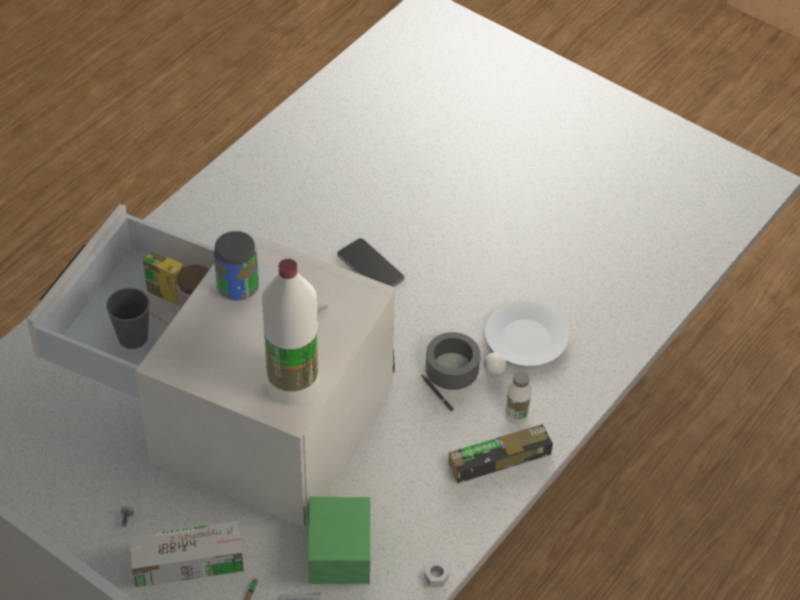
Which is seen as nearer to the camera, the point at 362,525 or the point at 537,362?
the point at 362,525

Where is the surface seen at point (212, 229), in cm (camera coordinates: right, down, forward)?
(-38.8, -14.6, 347.2)

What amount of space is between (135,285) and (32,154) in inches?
56.74

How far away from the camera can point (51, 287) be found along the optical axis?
3089mm

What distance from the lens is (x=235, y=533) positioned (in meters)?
2.93

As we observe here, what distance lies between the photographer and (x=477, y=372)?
10.583ft

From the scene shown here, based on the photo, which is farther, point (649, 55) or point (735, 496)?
point (649, 55)

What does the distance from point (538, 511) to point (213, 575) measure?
1.06m

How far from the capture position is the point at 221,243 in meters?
2.93

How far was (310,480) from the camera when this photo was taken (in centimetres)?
293.3

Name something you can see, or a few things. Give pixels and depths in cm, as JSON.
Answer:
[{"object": "bottle", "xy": [518, 398], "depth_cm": 310.7}]

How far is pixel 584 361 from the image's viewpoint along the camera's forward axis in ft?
10.73

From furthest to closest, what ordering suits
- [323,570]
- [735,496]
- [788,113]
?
1. [788,113]
2. [735,496]
3. [323,570]

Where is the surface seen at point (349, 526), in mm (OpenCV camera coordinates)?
(-88, 395, 2922)

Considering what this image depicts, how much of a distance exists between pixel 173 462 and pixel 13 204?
1.53 m

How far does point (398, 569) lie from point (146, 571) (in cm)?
44.0

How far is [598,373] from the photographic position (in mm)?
3252

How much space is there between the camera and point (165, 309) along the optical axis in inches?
123.49
